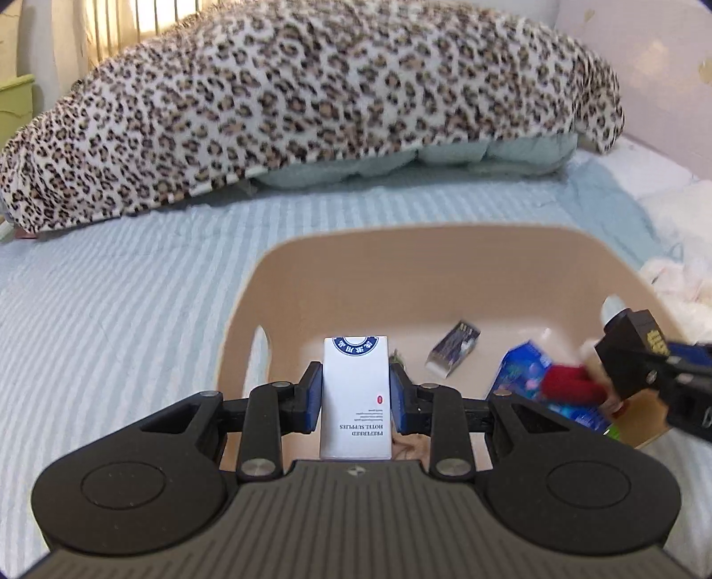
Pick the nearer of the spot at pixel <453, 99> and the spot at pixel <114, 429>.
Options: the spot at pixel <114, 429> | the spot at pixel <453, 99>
the spot at pixel <114, 429>
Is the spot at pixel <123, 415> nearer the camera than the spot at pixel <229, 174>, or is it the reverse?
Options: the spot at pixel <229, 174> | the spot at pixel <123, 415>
the spot at pixel <123, 415>
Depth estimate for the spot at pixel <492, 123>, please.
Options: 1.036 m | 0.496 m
0.496 m
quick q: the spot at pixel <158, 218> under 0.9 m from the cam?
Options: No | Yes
Yes
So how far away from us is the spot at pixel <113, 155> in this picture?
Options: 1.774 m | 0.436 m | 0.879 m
0.436 m
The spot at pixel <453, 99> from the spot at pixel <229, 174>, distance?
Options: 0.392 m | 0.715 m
0.392 m
